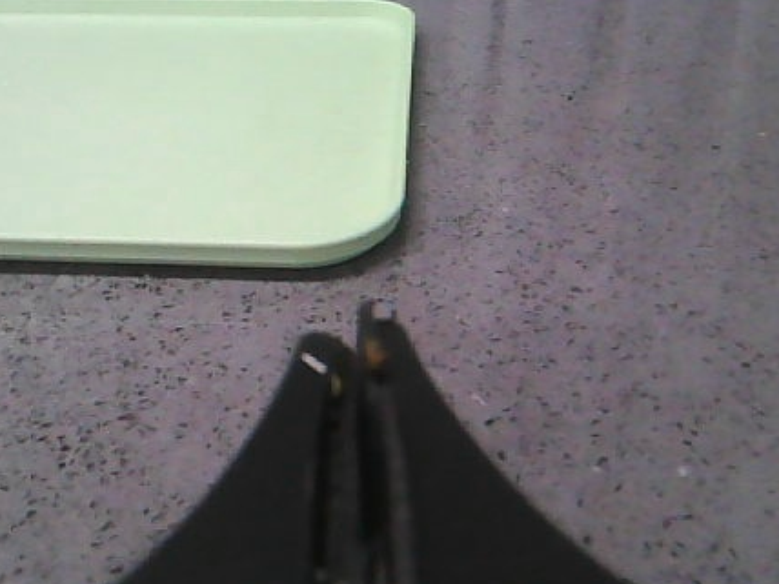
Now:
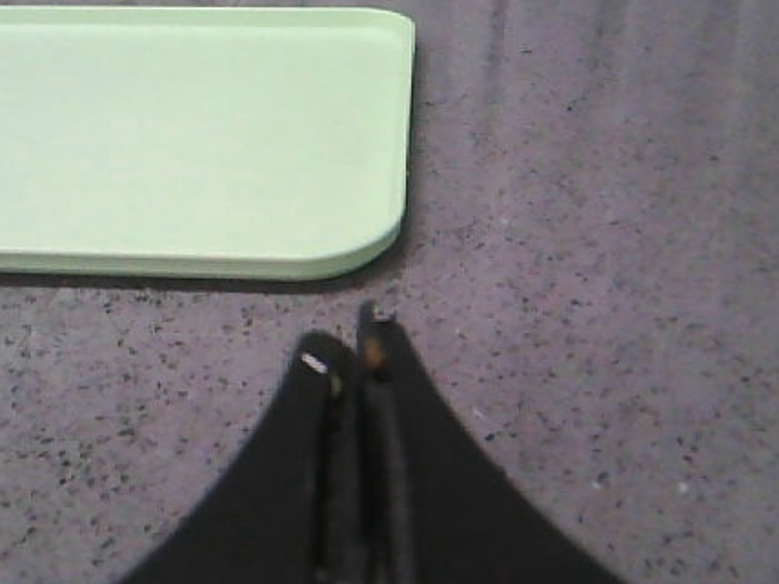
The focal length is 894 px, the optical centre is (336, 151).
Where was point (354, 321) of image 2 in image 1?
[353, 311]
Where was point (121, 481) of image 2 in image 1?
[120, 465]
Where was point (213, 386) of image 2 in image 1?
[213, 372]
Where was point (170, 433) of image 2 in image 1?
[169, 418]
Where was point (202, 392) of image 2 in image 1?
[202, 377]
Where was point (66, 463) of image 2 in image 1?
[65, 447]
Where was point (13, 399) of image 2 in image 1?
[12, 384]
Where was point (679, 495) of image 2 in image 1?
[679, 479]
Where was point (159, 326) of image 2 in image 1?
[158, 312]
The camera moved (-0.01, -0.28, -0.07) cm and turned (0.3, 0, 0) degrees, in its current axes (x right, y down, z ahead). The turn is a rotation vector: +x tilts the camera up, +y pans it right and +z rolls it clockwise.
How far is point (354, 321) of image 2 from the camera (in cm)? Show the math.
In image 1: (353, 311)
Lens distortion: small
Corrected for the turn = (353, 311) rotated by (-0.3, 0, 0) degrees = (353, 316)
Disparity in y = 316 − 321 = -5 px, too small to triangulate
Depth ≈ 27.0 cm
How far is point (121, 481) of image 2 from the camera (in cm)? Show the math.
In image 1: (120, 465)
Lens distortion: small
Corrected for the turn = (120, 465) rotated by (-0.3, 0, 0) degrees = (120, 470)
Disparity in y = 470 − 481 = -11 px
Pixels from centre = 470 − 151 = 319 px
Depth = (focal length × move down − pixels from centre × move ahead) / disparity = (894 × (-0.28) − 319 × (-0.07)) / (-11) = (-250.32 − (-22.33)) / (-11) = -227.99 / (-11) = 20.7 cm
